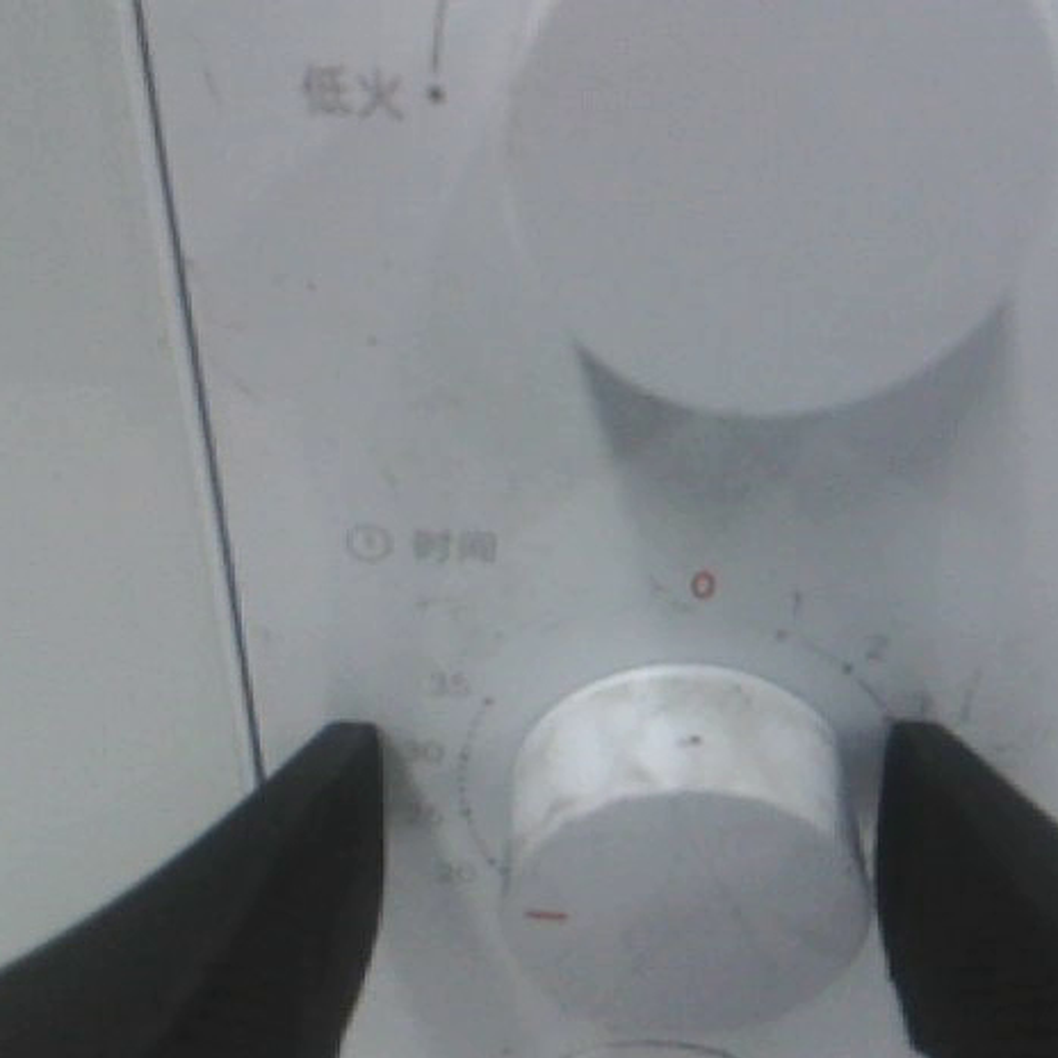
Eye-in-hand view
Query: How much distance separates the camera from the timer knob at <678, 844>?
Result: 0.11 meters, roughly.
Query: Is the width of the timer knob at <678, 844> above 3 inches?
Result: no
